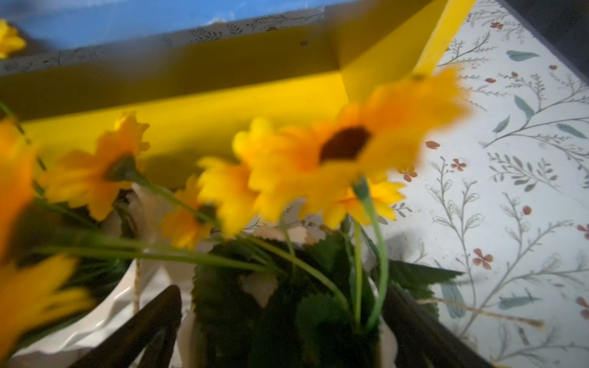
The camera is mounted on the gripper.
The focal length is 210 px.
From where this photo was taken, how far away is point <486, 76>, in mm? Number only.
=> 230
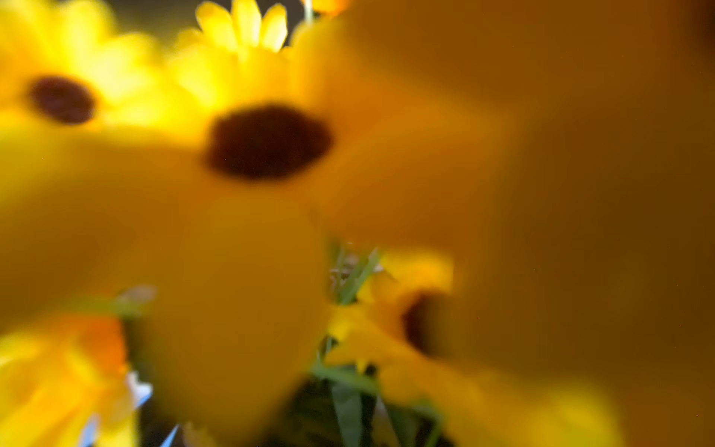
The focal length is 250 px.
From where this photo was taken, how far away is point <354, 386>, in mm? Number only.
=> 69
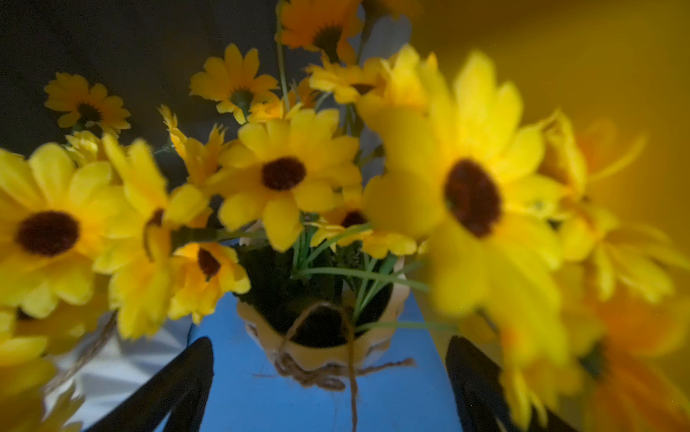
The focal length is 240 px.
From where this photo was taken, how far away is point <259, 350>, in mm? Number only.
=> 170
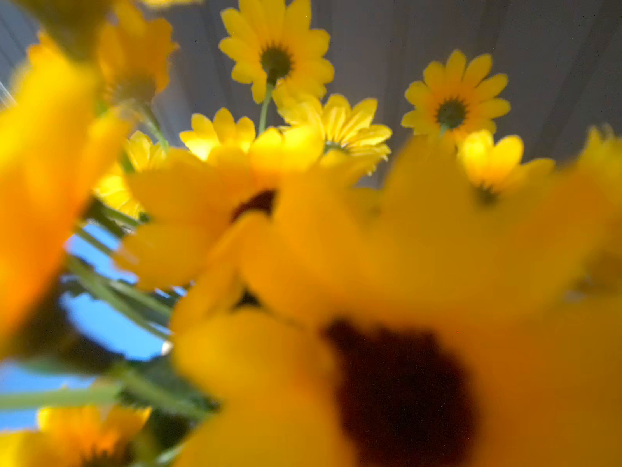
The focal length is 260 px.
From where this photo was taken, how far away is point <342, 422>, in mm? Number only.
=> 67
